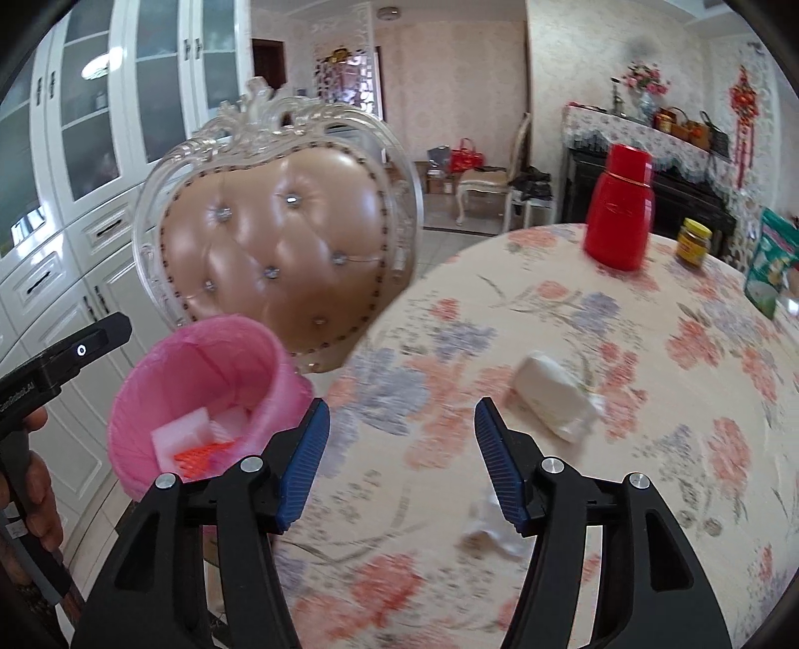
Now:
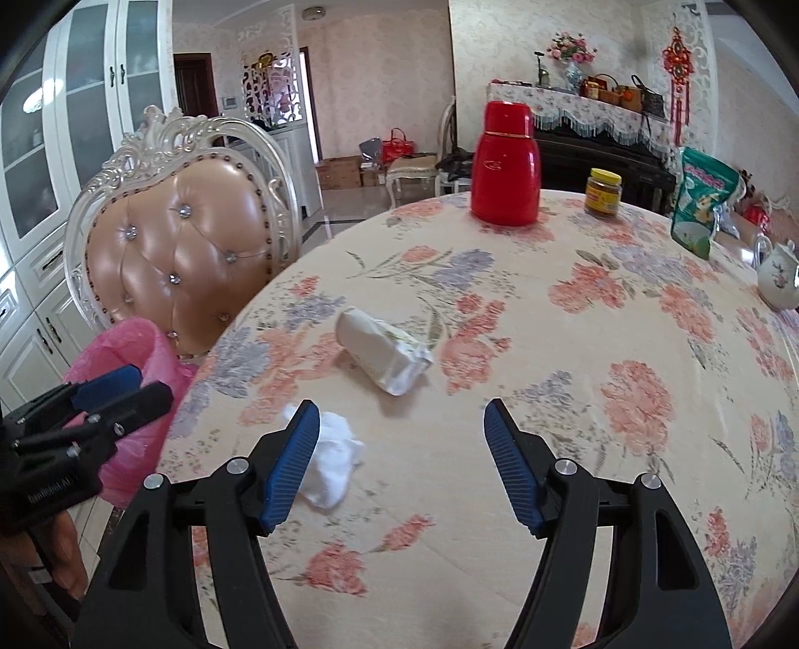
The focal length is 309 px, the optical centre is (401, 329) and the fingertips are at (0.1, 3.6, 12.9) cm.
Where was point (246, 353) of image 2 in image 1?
[396, 381]
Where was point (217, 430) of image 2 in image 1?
[375, 472]
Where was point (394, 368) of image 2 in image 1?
[583, 420]
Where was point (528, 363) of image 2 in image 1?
[661, 416]
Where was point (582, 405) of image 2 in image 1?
[697, 455]
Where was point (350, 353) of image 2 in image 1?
[522, 395]
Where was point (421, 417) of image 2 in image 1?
[591, 464]
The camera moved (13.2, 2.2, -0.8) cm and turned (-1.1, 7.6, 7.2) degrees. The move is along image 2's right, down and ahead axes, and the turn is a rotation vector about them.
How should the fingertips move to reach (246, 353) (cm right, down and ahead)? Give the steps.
In image 1: (396, 381)
Lens distortion: too large to triangulate
Depth ≈ 31.0 cm
Right of the camera ≈ -17.1 cm
Down from the camera ≈ 2.6 cm
From the fingertips = (right, down, depth) − fingertips = (-17.1, 2.6, 31.0) − (0.1, 3.6, 12.9) = (-17.2, -1.0, 18.1) cm
Between the fingers? no
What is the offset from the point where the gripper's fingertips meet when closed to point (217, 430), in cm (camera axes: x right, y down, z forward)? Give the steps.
In image 1: (375, 472)
Lens distortion: too large to triangulate
Depth ≈ 23.4 cm
Right of the camera ≈ -16.8 cm
Down from the camera ≈ 9.2 cm
From the fingertips = (right, down, depth) − fingertips = (-16.8, 9.2, 23.4) − (0.1, 3.6, 12.9) = (-16.9, 5.6, 10.5) cm
Between the fingers? no
